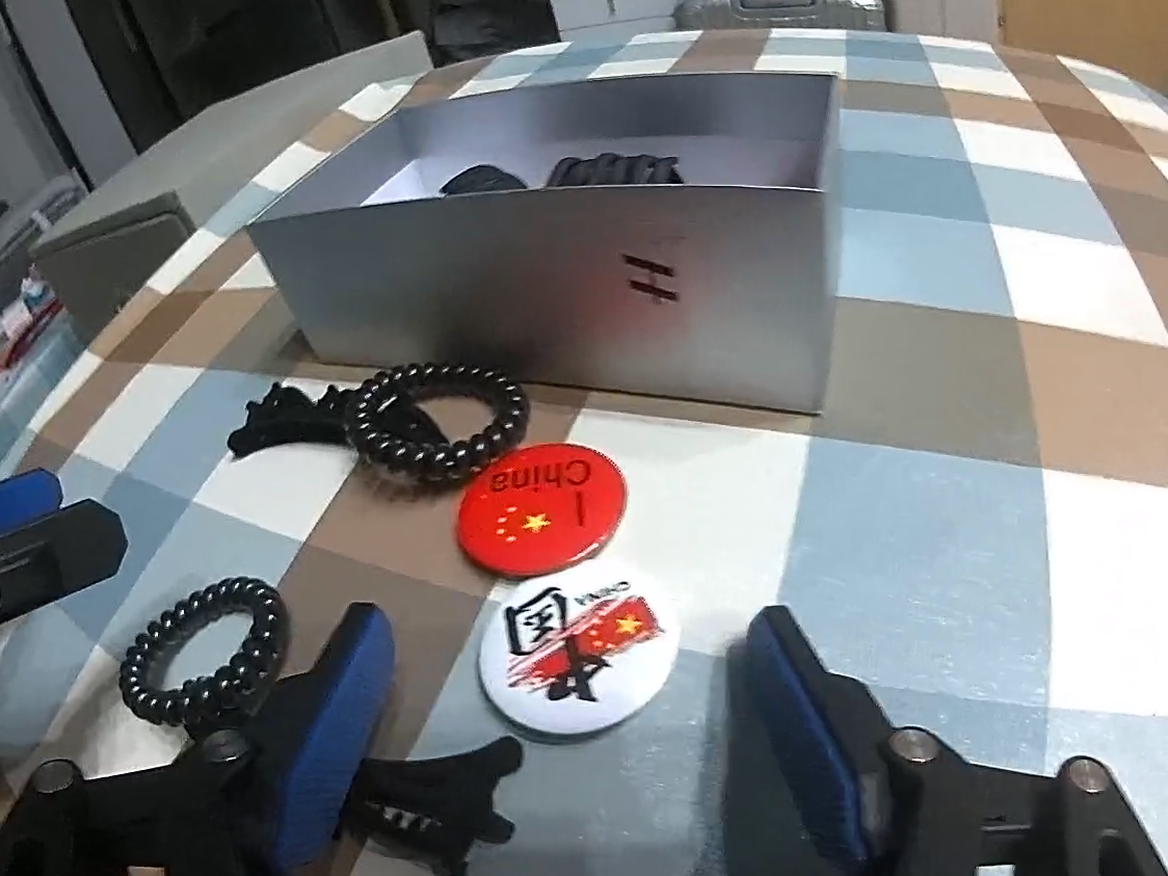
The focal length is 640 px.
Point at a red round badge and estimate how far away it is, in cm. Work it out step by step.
Location: (546, 507)
Opposite edges: (457, 532), (623, 487)
Size in pixels = sqrt((623 - 457)^2 + (532 - 487)^2) = 172 px
Actual size: about 4.2 cm
Distance from the camera = focal length * actual size / size in pixels = 640 * 4.2 / 172 = 15.6 cm
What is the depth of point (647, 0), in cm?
135.0
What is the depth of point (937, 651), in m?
0.111
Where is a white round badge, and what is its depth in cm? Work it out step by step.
Location: (581, 647)
Opposite edges: (482, 683), (675, 618)
Size in pixels = sqrt((675 - 482)^2 + (683 - 618)^2) = 204 px
Actual size: about 4.2 cm
Distance from the camera = focal length * actual size / size in pixels = 640 * 4.2 / 204 = 13.2 cm
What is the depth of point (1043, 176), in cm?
22.1
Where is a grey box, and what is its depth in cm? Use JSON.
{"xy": [701, 287], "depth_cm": 14.4}
